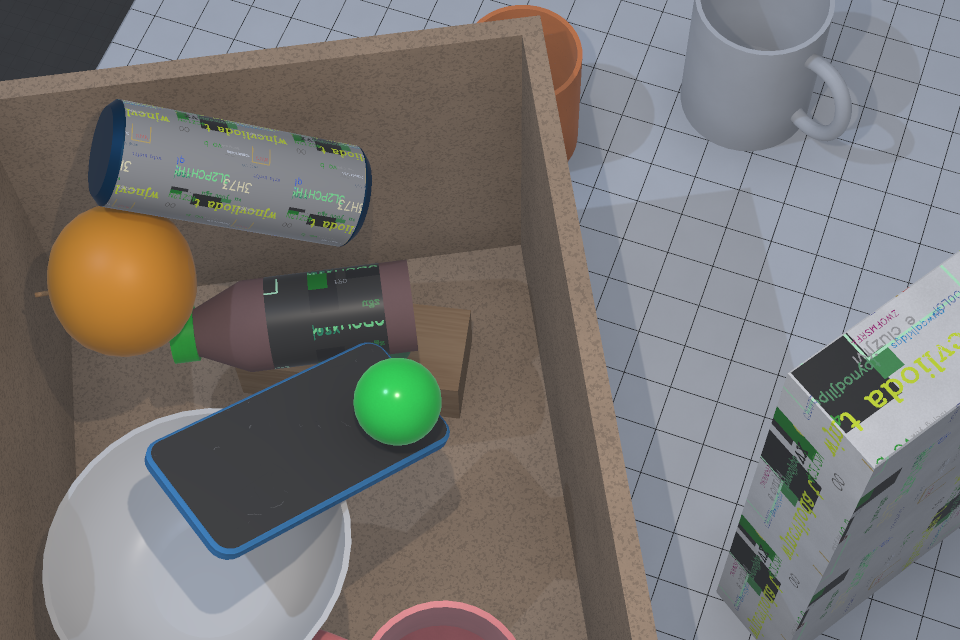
1. In this picture, how far from the camera is the bowl at <165, 570> (centimetres)? Format: JSON
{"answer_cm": 87.9}
2. In this picture, how far from the camera is the phone at <279, 456> (centimetres)? Format: JSON
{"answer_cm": 84.0}
3. In this picture, how far from the camera is the ball at <397, 401> (centimetres)? Format: JSON
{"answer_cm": 83.3}
4. In this picture, how far from the camera is the bottle at <302, 318> (centimetres)? Format: JSON
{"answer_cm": 90.6}
5. In this picture, how far from the camera is point <128, 361> (centimetres)? Format: JSON
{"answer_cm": 105.3}
6. In this picture, how far from the camera is point <928, 59> (centimetres)? Format: JSON
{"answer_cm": 114.6}
7. Under 59 centimetres from the camera, point <651, 237>? Format: JSON
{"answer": false}
8. Point <493, 155> — depth (centimetres)? Format: JSON
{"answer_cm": 98.9}
